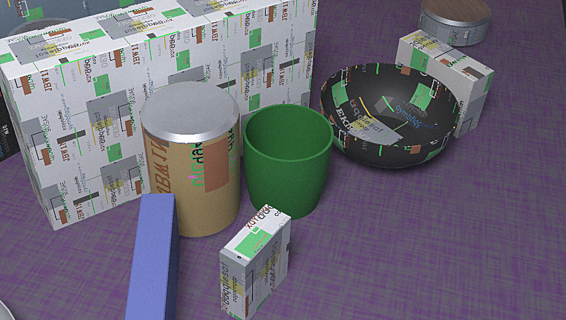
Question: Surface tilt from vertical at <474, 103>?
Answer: 0°

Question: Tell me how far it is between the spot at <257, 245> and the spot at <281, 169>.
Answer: 0.082 m

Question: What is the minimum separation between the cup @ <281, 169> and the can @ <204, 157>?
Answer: 0.004 m

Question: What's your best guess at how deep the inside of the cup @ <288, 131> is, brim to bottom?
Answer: 0.068 m

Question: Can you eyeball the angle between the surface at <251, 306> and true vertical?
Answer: 0°

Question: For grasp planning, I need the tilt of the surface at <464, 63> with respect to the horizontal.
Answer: 0°

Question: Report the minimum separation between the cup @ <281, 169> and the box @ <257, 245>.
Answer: 0.042 m

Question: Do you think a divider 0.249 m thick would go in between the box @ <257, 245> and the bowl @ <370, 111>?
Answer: no

